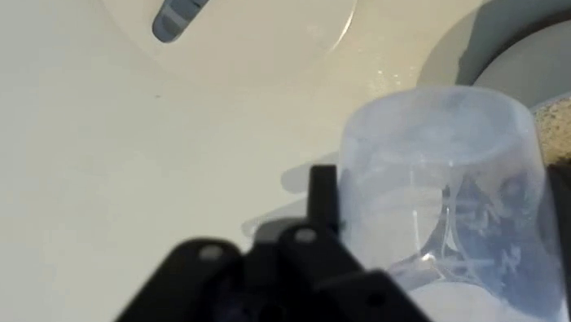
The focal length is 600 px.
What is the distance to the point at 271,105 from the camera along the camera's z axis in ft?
1.660

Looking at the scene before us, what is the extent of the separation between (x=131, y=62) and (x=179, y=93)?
0.047 m

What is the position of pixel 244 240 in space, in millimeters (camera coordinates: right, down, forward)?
(-40, 80, 615)

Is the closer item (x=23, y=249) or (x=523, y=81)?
(x=523, y=81)

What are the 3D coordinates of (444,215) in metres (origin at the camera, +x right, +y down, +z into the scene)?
(0.043, 0.015, 0.158)

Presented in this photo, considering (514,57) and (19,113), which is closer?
(514,57)

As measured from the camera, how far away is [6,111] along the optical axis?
0.580 meters

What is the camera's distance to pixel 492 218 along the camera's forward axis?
157 mm

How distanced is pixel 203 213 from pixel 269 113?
0.485 feet

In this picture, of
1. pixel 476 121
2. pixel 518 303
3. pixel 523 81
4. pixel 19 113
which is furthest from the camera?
pixel 19 113

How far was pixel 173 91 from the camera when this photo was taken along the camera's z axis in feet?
1.708

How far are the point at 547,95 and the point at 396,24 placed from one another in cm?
14.8

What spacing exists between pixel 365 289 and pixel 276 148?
437 millimetres

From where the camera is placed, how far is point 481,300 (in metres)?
0.152

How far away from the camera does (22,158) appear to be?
24.21 inches

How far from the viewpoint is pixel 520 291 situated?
15.2 centimetres

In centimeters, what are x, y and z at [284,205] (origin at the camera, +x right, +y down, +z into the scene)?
(0.0, 4.2, 57.3)

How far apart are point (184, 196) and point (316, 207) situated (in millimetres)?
471

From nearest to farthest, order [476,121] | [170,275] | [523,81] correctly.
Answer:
1. [170,275]
2. [476,121]
3. [523,81]

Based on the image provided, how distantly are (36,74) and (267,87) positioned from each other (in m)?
0.211

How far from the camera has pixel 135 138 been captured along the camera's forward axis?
56.4cm

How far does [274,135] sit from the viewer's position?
0.525m

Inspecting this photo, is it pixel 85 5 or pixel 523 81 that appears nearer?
pixel 523 81
